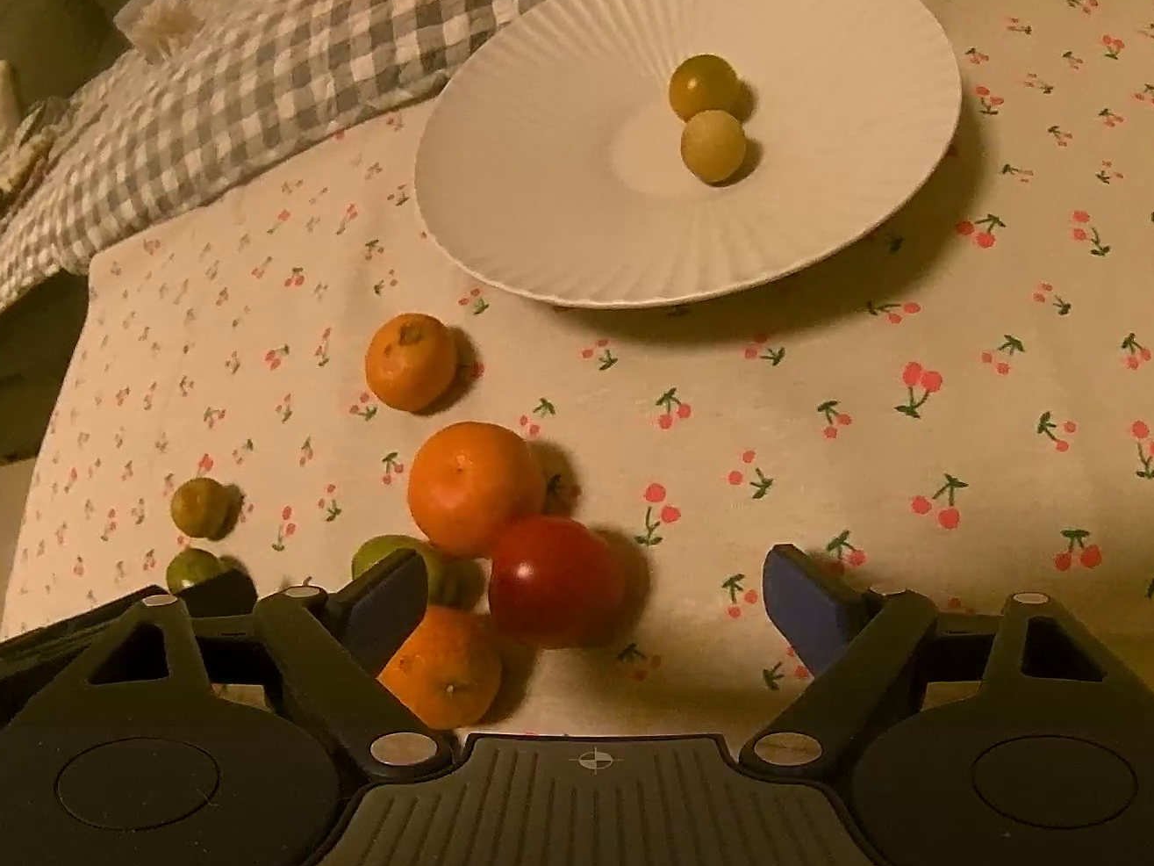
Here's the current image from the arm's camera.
To increase the gap between the green fruit at (194, 563) and the red tomato at (555, 580) by moving only the green fruit at (194, 563), do I sweep it right or left in the image?
Answer: Left.
If the camera pans right, does the green fruit at (194, 563) leave the frame later or earlier than whatever is at the centre right now?
Answer: Earlier.
